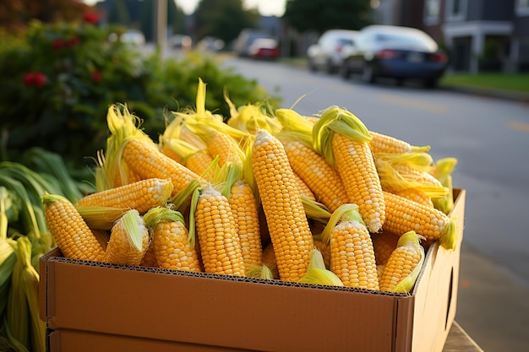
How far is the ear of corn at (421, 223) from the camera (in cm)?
211.9
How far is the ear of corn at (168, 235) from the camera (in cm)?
193.8
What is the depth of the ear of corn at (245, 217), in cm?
206.1
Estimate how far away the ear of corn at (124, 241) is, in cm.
185.0
